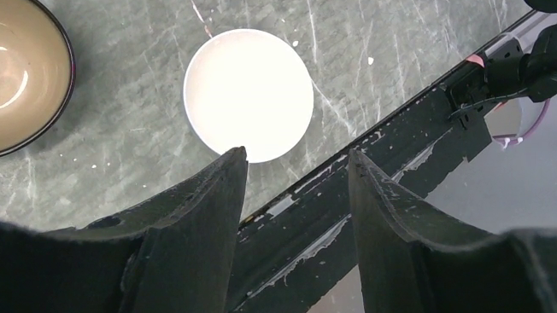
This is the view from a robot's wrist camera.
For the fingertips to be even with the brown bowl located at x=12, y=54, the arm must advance 13.2 centimeters.
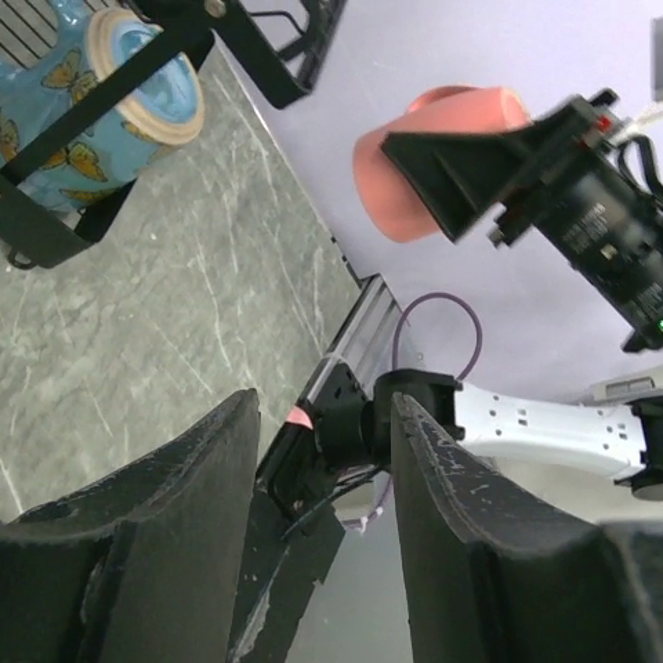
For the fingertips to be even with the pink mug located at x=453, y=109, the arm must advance 25.5 centimeters.
